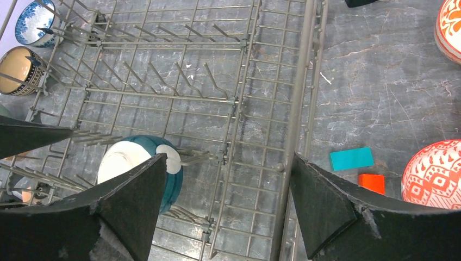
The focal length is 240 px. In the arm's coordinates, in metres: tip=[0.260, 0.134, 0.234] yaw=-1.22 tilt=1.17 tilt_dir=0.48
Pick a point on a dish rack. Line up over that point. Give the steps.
Dish rack: pixel (191, 72)
Going straight down, the gripper lands at: (270, 179)
Offset right in the picture ≈ -0.139 m
Offset up in the picture ≈ 0.199 m
Picture right, in the arm's axes = (cos(yaw), sin(yaw)) = (cos(-1.22), sin(-1.22)) = (0.344, -0.939)
Picture up, in the arm's axes = (-sin(yaw), cos(yaw)) = (0.939, 0.344)
Move = offset right × picture right + offset up × picture up = -0.139 × (0.344, -0.939) + 0.199 × (0.939, 0.344) = (0.139, 0.199) m
Goal = tip + move = (0.260, 0.134) + (0.139, 0.199) = (0.399, 0.333) m
Distance to move = √(0.139² + 0.199²) = 0.243 m
Lined up already (within 0.02 m)? 0.243 ≥ 0.02, so no
